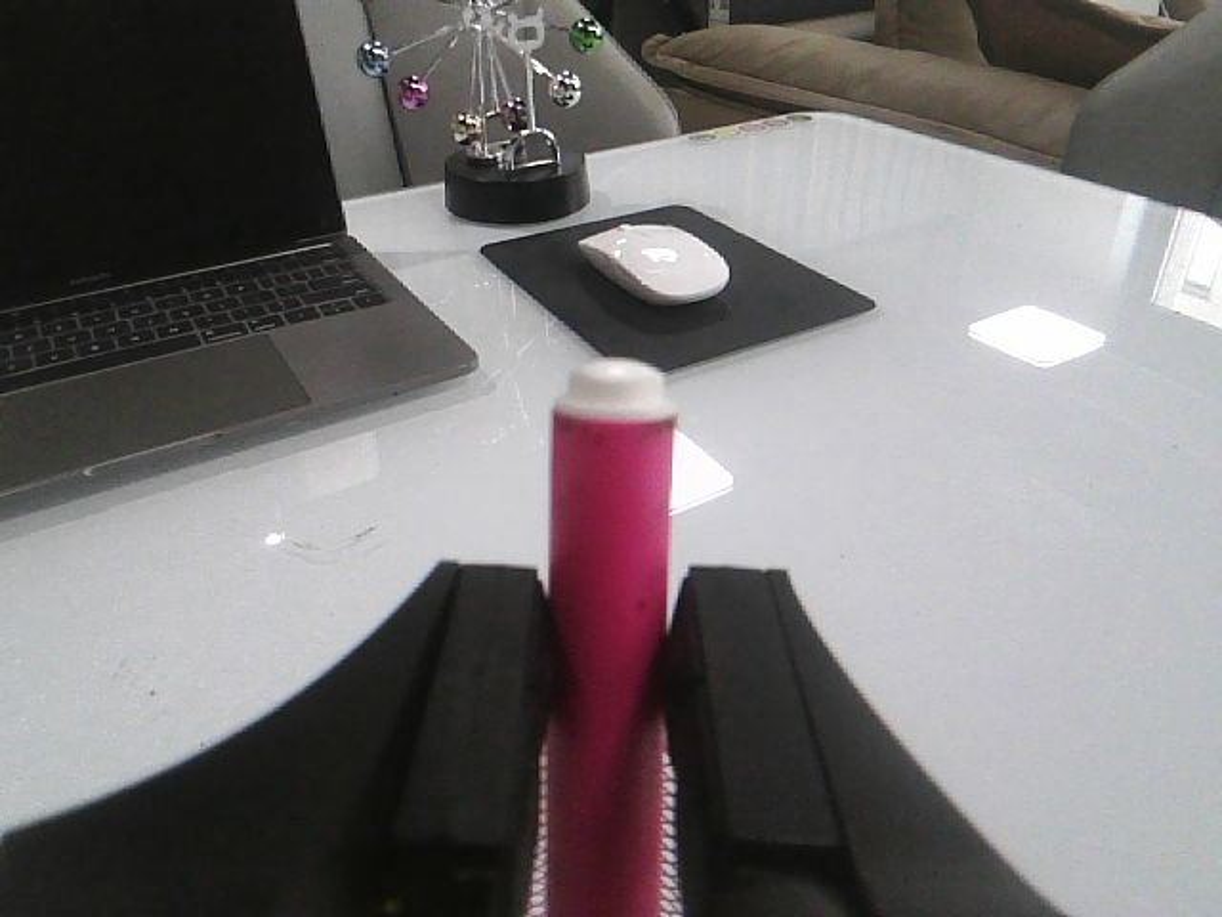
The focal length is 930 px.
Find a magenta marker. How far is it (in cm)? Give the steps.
Pixel: (613, 430)
Opposite edges: (560, 637), (663, 640)
Apparent size = √((663 - 560)² + (640 - 637)²) = 103 px
Real size ≈ 1.2 cm
Depth = focal length × real size / apparent size = 930 × 1.2 / 103 = 10.8 cm
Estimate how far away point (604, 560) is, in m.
0.11
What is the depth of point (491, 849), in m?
0.07
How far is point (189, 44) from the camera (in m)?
0.54
